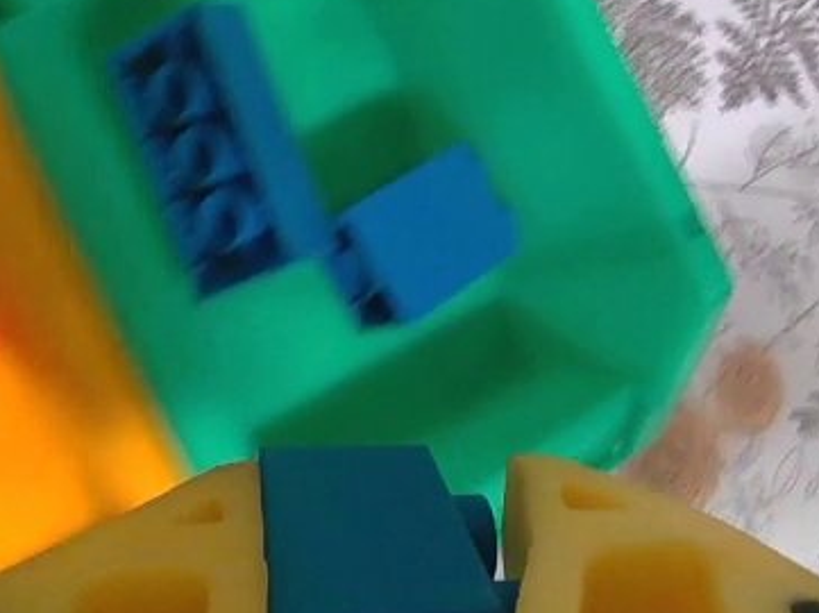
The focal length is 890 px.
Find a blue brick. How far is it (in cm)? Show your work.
Position in the image: (389, 605)
Edge pixels: (268, 588), (504, 588)
Apparent span = 504 − 268 = 236 px
Real span ≈ 1.8 cm
Distance from the camera = focal length × real span / apparent span = 890 × 1.8 / 236 = 6.8 cm
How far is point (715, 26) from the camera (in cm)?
31.0
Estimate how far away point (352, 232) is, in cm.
20.8
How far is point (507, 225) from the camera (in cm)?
22.4
